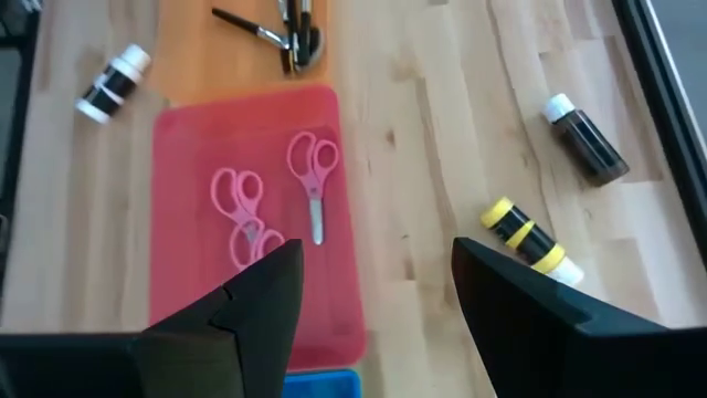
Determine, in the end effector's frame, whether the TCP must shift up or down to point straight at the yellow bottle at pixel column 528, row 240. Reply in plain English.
For pointing at the yellow bottle at pixel column 528, row 240, the required vertical shift in the tool frame is down.
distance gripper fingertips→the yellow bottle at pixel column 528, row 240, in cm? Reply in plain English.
From the end effector fingertips to the yellow bottle at pixel column 528, row 240 it is 26.7 cm.
